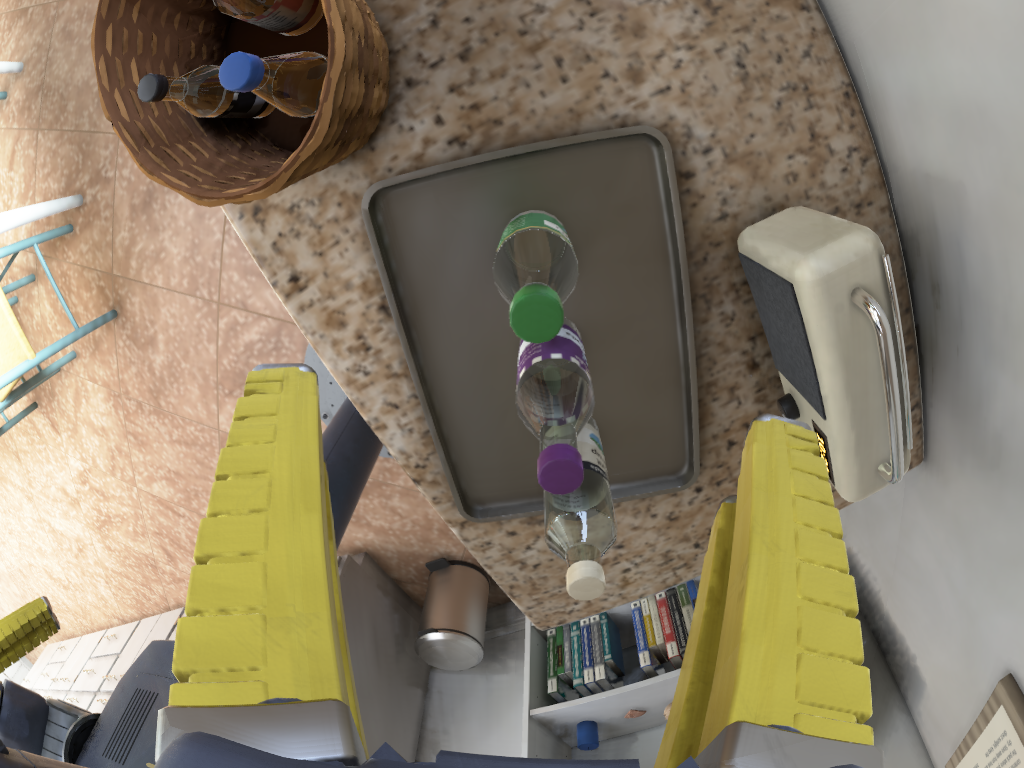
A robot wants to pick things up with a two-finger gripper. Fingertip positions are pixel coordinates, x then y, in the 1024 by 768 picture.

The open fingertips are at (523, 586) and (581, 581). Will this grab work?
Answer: No

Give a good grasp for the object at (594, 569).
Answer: [[551, 561], [614, 554]]

